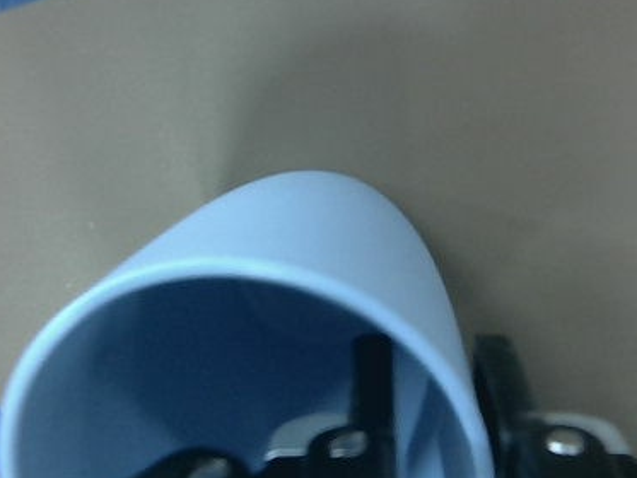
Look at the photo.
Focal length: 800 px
On which side, left or right, of the fingers is the cup at [315, 244]?
Answer:
left
Say the depth of the cup at [315, 244]. [mm]
Answer:
133 mm
